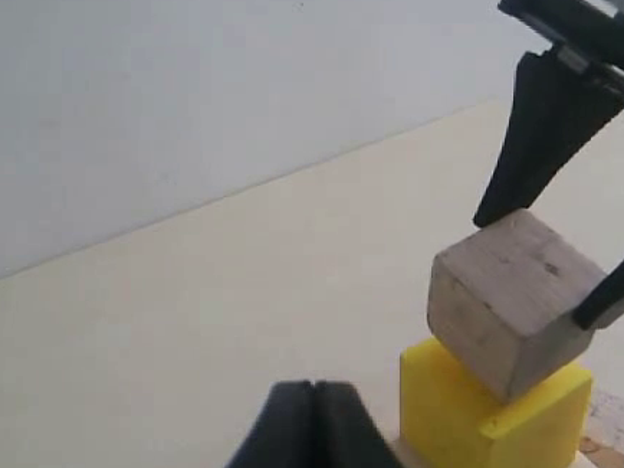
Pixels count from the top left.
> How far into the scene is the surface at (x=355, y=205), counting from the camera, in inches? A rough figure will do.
26in
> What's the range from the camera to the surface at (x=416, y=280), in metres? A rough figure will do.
0.57m
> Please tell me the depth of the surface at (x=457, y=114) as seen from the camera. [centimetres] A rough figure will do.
79cm
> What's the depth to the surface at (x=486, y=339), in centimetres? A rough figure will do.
27cm
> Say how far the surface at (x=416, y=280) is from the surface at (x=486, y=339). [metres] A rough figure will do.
0.30m
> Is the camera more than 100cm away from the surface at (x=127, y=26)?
no
